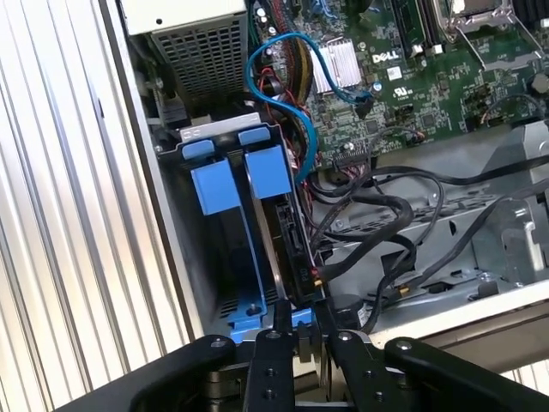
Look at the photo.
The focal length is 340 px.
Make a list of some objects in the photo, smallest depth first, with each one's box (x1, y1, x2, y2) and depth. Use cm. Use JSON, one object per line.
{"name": "black cable", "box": [361, 266, 413, 334], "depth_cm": 24.8}
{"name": "black cable", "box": [299, 188, 417, 267], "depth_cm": 25.0}
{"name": "black cable", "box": [384, 171, 445, 270], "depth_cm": 25.3}
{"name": "black cable", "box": [305, 53, 314, 100], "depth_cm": 26.5}
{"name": "silver heat sink", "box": [311, 39, 362, 94], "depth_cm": 32.1}
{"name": "green motherboard", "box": [295, 0, 546, 168], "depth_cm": 33.7}

